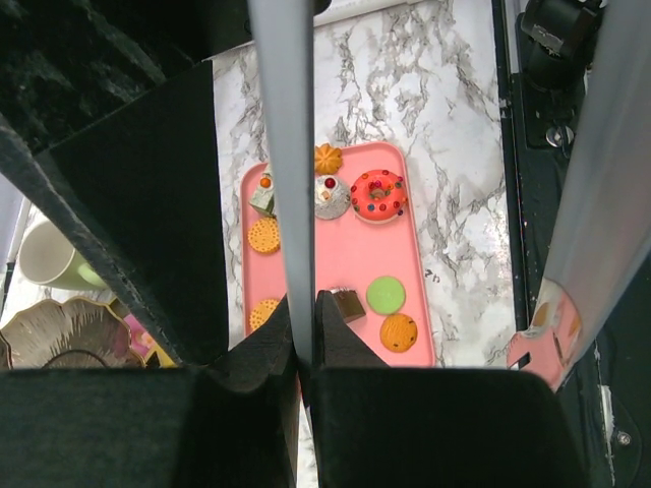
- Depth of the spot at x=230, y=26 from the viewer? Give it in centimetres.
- 9.7 cm
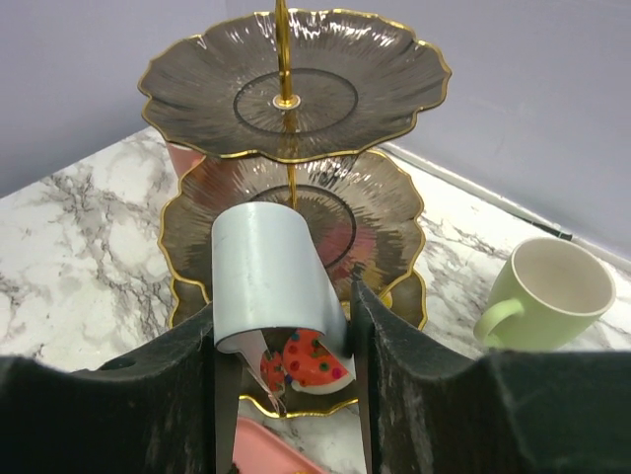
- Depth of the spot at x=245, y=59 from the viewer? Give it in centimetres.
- 25.4 cm
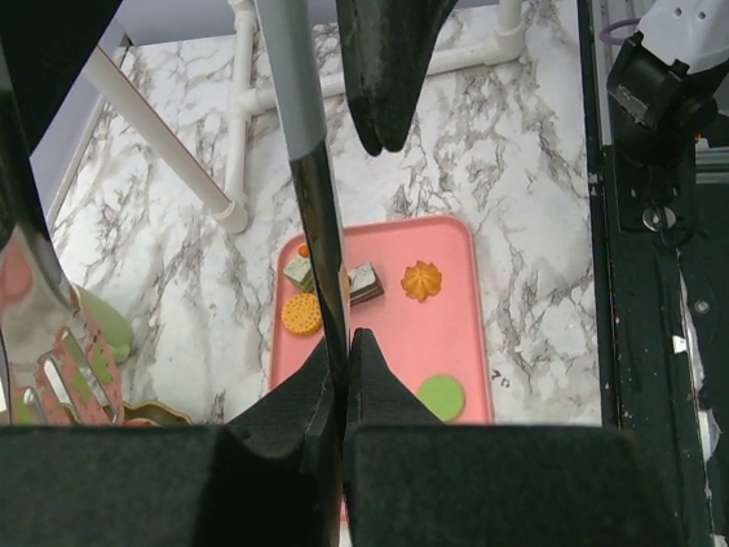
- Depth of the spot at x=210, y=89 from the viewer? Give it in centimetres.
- 76.1 cm
